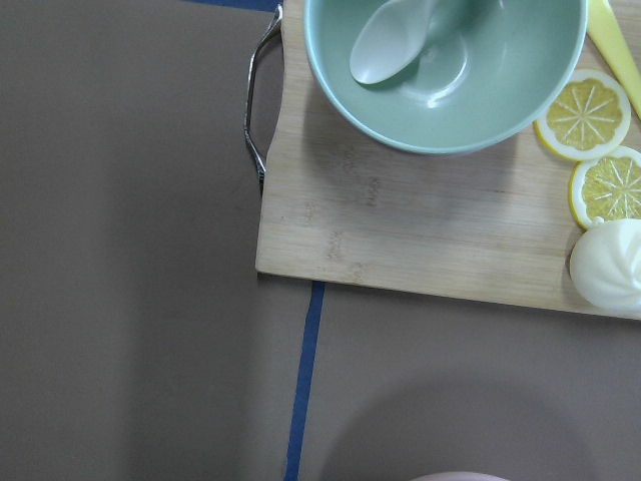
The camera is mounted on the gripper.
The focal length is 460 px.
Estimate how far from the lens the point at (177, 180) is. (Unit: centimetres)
31.5 centimetres
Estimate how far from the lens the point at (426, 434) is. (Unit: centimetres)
32.2 centimetres
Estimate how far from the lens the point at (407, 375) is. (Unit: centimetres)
32.0 centimetres
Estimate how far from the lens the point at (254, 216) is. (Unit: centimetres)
31.5 centimetres
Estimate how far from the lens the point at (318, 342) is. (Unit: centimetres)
32.0 centimetres
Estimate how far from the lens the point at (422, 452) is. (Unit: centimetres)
32.3 centimetres
